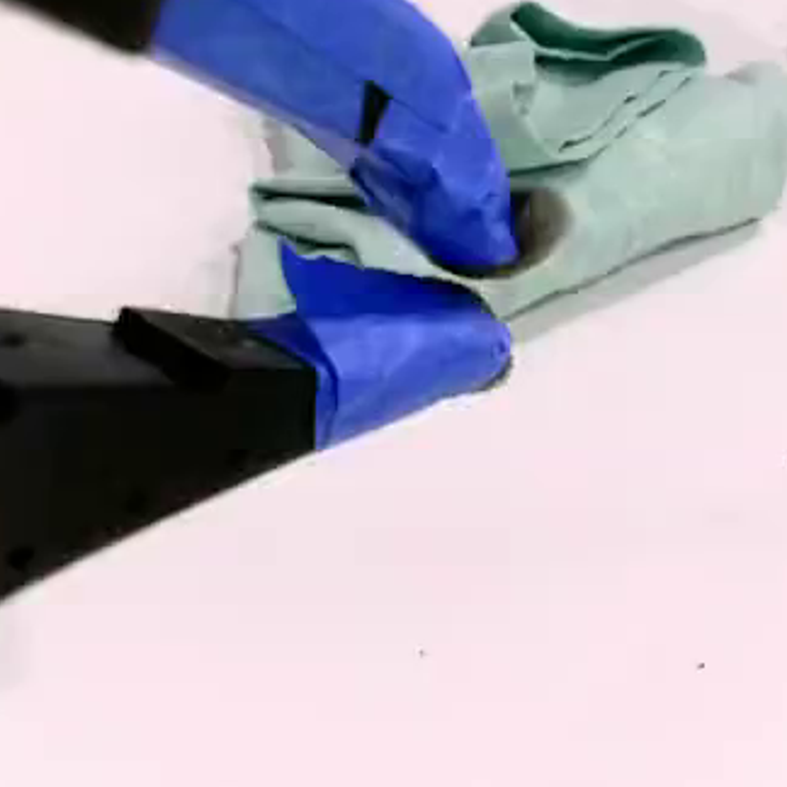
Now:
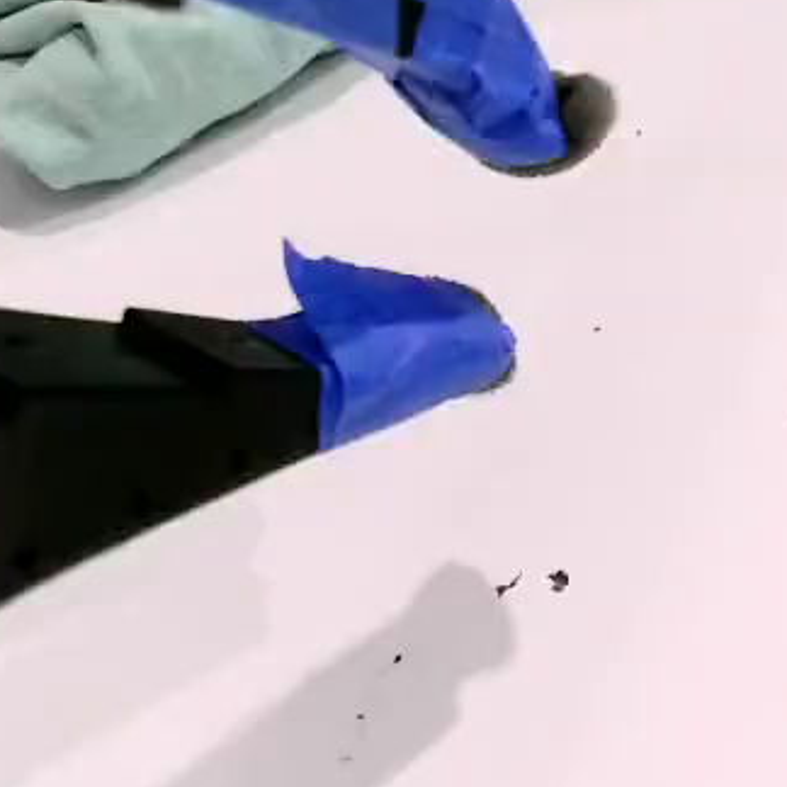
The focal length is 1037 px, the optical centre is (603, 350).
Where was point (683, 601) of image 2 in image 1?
out of view
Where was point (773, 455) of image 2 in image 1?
out of view
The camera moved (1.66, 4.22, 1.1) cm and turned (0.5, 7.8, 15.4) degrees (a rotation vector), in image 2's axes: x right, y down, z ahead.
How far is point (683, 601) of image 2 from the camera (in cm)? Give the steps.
In image 1: out of view, so can't triangulate
Depth ≈ 16.7 cm
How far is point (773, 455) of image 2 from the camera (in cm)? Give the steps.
In image 1: out of view, so can't triangulate
Depth ≈ 18.7 cm
